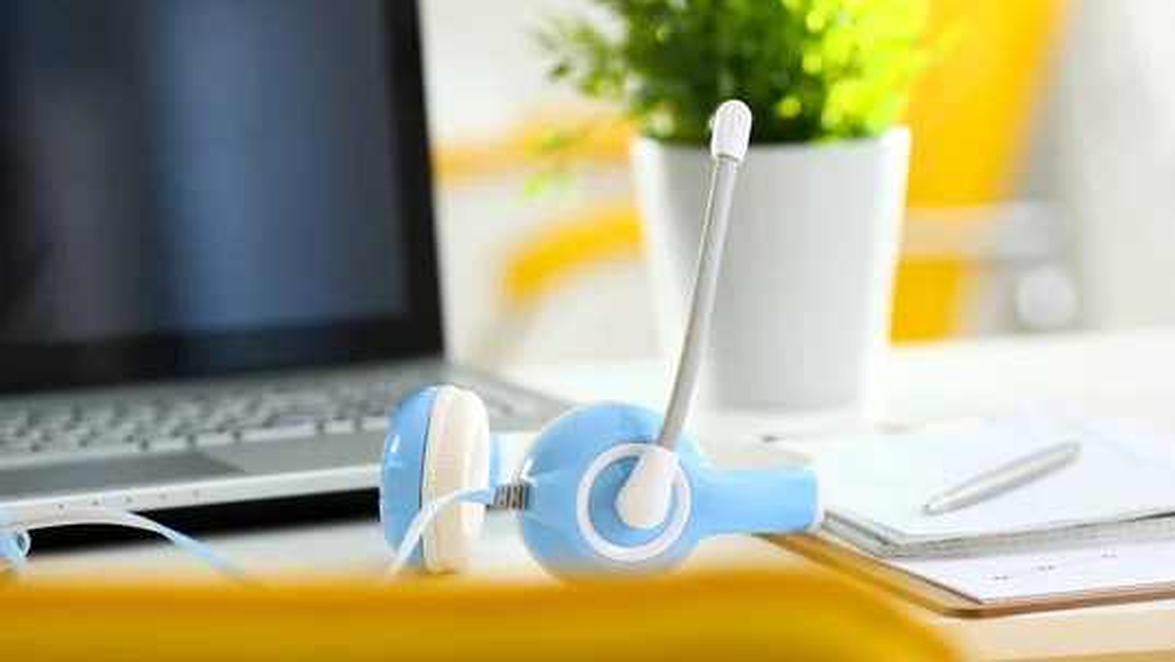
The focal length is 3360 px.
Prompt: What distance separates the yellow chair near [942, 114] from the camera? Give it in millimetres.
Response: 3099 millimetres

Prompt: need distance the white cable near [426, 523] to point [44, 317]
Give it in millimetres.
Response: 565 millimetres

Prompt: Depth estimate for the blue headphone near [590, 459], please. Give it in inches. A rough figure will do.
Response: 52 inches

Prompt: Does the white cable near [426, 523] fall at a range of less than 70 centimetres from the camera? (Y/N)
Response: N

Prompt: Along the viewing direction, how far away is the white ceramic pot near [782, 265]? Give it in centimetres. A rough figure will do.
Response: 172 centimetres

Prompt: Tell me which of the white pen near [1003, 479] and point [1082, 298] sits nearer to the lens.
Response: the white pen near [1003, 479]

